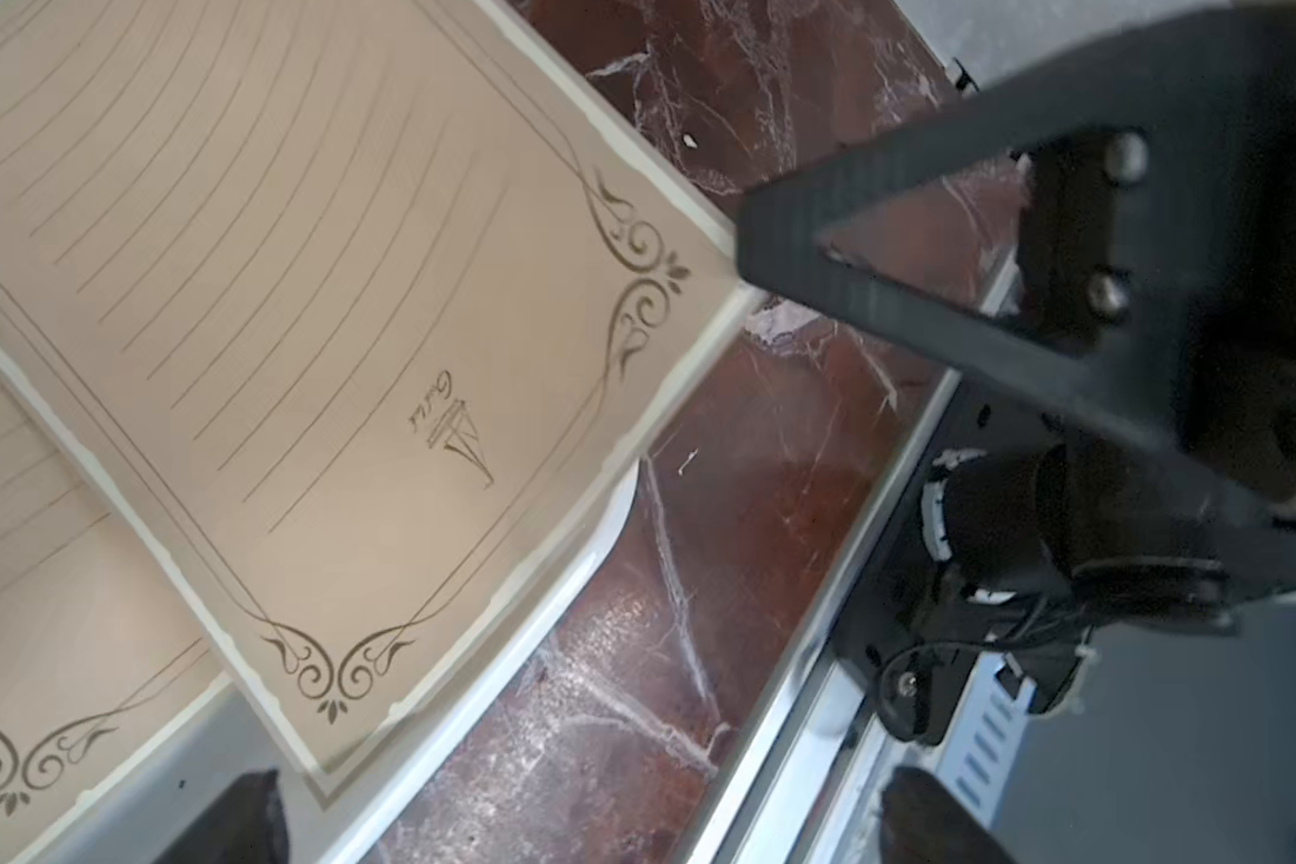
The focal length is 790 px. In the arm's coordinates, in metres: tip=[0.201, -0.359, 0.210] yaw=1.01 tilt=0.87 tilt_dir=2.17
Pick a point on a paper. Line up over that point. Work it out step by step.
Paper: at (345, 286)
Spot straight below the gripper: (369, 717)
Error right in the picture ≈ -0.016 m
Error up in the picture ≈ 0.107 m
Picture right, in the arm's axes = (cos(yaw), sin(yaw)) = (cos(1.01), sin(1.01)) = (0.532, 0.847)
Picture up, in the arm's axes = (-sin(yaw), cos(yaw)) = (-0.847, 0.532)
Move = error right × picture right + error up × picture up = -0.016 × (0.532, 0.847) + 0.107 × (-0.847, 0.532) = (-0.099, 0.043) m
New position = tip + move = (0.201, -0.359) + (-0.099, 0.043) = (0.102, -0.316) m
Length of the move = √((-0.099)² + 0.043²) = 0.108 m
Lined up before the move (within 0.02 m)? 0.108 ≥ 0.02, so no
